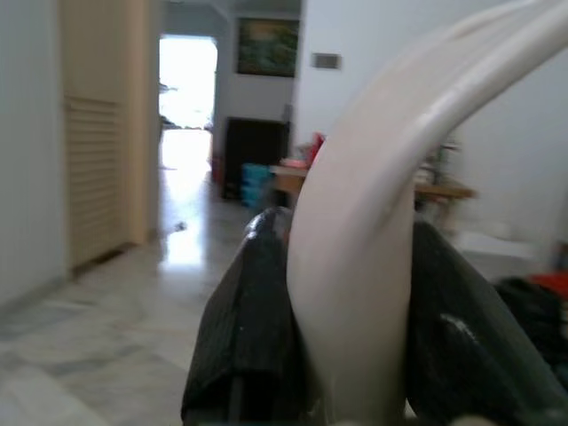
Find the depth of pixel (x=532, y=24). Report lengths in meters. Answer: About 0.064 m.
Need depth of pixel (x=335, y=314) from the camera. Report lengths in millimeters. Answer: Pixel (x=335, y=314) sits about 57 mm away.
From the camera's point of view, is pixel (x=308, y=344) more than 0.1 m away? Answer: no
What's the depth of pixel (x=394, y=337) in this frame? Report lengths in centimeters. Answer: The depth is 5.9 cm.
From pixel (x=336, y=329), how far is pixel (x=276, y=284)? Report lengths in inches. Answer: The distance is about 0.5 in.
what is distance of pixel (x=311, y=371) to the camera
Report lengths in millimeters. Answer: Estimated at 61 mm.
